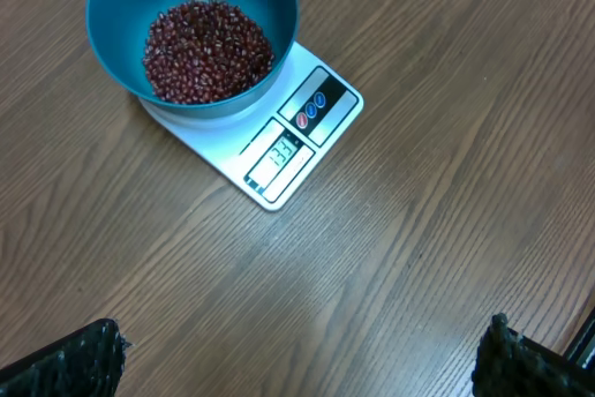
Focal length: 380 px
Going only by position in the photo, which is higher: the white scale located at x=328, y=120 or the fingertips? The white scale located at x=328, y=120
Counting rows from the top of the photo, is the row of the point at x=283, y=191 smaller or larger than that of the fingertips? Smaller
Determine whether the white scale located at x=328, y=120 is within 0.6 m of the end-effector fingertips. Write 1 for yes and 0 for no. 1
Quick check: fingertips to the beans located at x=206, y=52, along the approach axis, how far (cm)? Roughly 29 cm
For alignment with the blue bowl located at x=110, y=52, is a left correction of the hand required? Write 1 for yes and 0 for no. 1
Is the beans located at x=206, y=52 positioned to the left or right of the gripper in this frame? Left
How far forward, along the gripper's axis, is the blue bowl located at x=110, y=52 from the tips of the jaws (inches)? Roughly 10 in
